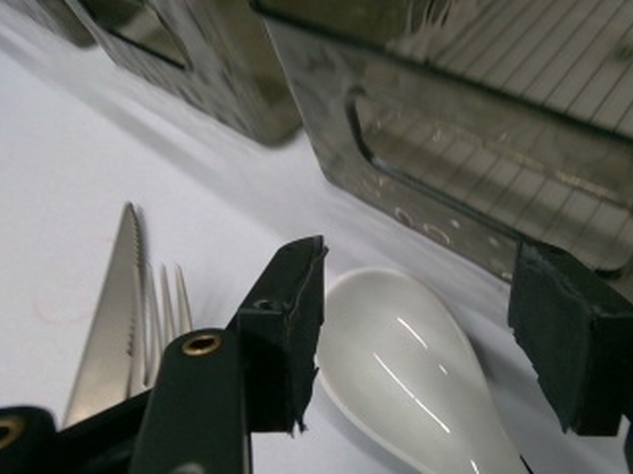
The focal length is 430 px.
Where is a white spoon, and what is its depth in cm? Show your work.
Pixel: (402, 380)
Edges: (345, 414), (473, 356)
Size in the image = sqrt((473 - 345)**2 + (414 - 356)**2) = 141 px
Actual size ~ 3.7 cm
Distance from the camera = focal length * actual size / size in the image = 430 * 3.7 / 141 = 11.3 cm
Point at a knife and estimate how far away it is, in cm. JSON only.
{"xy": [99, 390], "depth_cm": 14.5}
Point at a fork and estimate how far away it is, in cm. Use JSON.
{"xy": [159, 328], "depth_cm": 15.5}
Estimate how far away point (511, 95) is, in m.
0.08
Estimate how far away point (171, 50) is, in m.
0.20
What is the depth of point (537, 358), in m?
0.09
